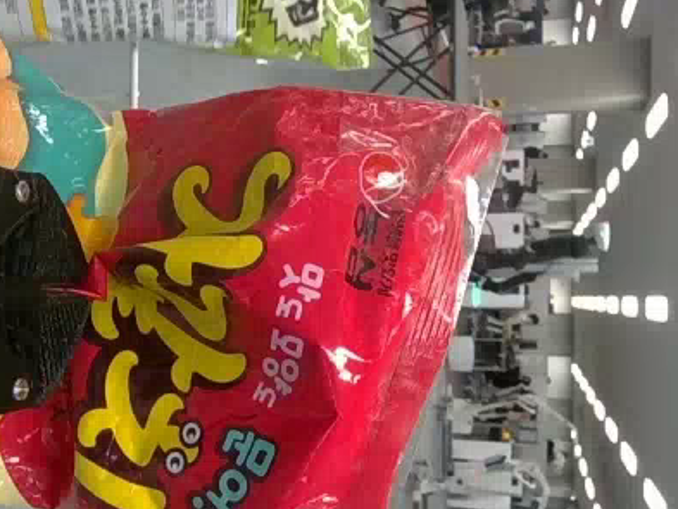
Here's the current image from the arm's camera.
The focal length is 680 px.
how much farther is pixel (59, 28) compared to the Jagalchi snack at (276, 325)
9cm
How far from the Jagalchi snack at (276, 325) is pixel (252, 2)?
16cm
Distance to pixel (495, 61) exceeds distance to pixel (387, 411) by how much?
607cm
Distance of pixel (395, 414) relative to pixel (314, 330)?
3cm
